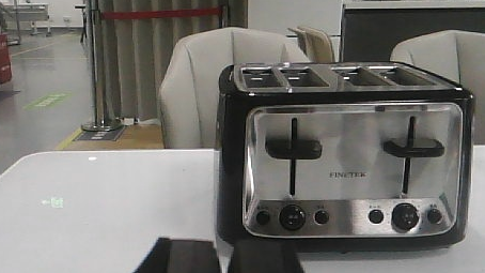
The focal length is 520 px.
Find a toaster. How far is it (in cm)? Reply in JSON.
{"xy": [343, 155], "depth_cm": 52.2}
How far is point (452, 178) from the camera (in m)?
0.529
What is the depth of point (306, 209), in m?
0.536
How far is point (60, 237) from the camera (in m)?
0.613
